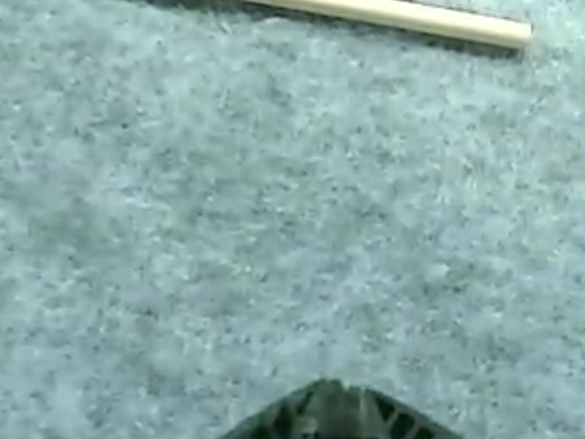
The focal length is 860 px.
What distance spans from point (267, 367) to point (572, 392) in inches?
2.38

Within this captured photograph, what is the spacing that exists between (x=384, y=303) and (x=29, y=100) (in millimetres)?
82

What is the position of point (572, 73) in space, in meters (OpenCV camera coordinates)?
(0.065, -0.034, 0.195)

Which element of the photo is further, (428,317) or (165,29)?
(165,29)

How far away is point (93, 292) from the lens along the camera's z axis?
0.170 metres

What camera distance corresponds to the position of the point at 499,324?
0.171 metres

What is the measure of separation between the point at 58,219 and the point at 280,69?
0.056 m

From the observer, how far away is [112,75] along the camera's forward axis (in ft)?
0.617

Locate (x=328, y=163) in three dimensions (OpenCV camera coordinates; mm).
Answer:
(8, -12, 183)

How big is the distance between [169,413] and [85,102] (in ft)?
0.218

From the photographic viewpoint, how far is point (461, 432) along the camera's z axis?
16.3cm

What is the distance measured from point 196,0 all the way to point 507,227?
8.4 cm

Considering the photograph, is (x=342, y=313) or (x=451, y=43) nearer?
(x=342, y=313)

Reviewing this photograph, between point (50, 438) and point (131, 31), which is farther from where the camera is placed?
point (131, 31)

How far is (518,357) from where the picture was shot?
0.169 metres

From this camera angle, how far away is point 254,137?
185mm

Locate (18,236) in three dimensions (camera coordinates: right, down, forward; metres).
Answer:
(-0.051, 0.003, 0.174)

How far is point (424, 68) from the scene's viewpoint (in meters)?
0.194

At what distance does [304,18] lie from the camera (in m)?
0.197

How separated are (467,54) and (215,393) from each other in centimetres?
9.4

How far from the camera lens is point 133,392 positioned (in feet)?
0.537
